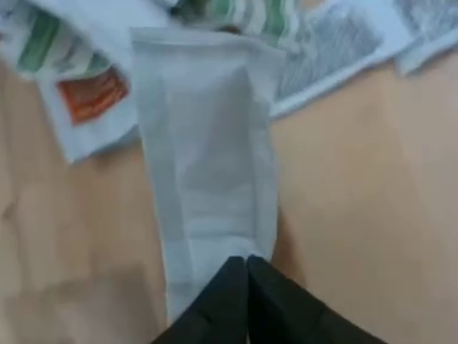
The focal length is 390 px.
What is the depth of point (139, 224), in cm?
11.6
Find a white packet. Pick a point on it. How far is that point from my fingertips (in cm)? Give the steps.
Where the fingertips would meet: at (247, 278), depth: about 11.0 cm
White packet: at (229, 179), depth: about 11.2 cm
Forward = object depth - fingertip depth = 11.2 - 11.0 = 0.2 cm
Right of the fingertips: about -0.5 cm
Down from the fingertips: about -2.7 cm
Distance = sqrt(forward^2 + right^2 + down^2) = sqrt(0.2^2 + (-0.5)^2 + (-2.7)^2) = 2.8 cm
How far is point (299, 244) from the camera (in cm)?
11.7
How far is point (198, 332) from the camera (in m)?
0.065
